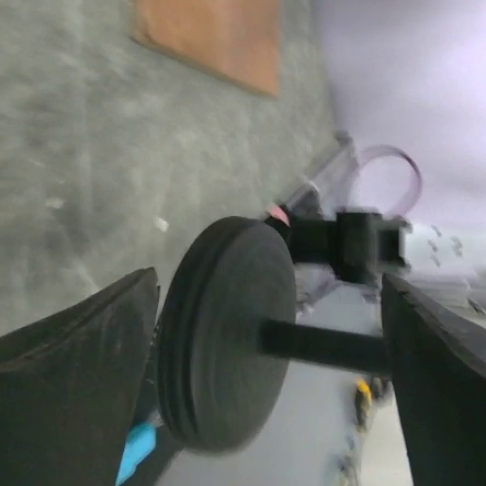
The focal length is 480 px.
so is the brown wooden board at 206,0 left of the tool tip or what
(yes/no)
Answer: Yes
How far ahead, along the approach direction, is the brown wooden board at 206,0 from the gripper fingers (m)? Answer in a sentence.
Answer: Measured along the approach axis, the fingertips are short of the brown wooden board at 206,0 by 0.354 meters.
